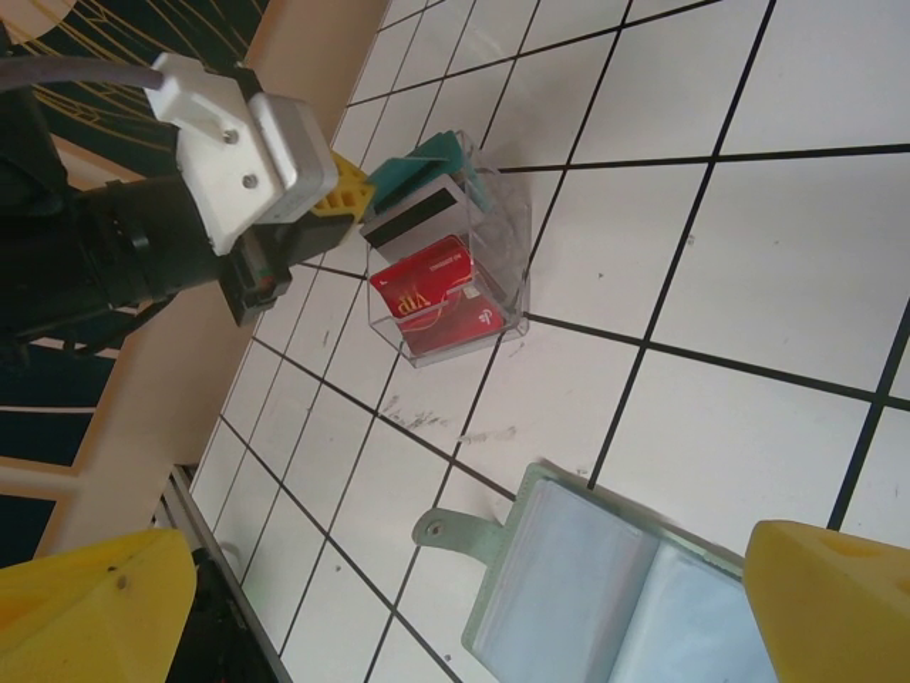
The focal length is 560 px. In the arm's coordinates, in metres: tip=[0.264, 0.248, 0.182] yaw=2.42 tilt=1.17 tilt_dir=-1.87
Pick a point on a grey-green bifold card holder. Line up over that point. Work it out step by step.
Grey-green bifold card holder: pixel (595, 594)
Spot straight below the gripper: (807, 613)
Offset right in the picture: about -0.080 m
Offset up in the picture: about 0.014 m
Picture right, in the arm's axes = (cos(yaw), sin(yaw)) = (cos(2.42), sin(2.42)) = (-0.751, 0.661)
Picture up, in the arm's axes = (-sin(yaw), cos(yaw)) = (-0.661, -0.751)
Move = offset right * picture right + offset up * picture up = -0.080 * (-0.751, 0.661) + 0.014 * (-0.661, -0.751) = (0.051, -0.063) m
New position = tip + move = (0.264, 0.248) + (0.051, -0.063) = (0.315, 0.185) m
Distance to move = sqrt(0.051^2 + (-0.063)^2) = 0.081 m
Lined up before moving (within 0.02 m)? 0.081 >= 0.02, so no
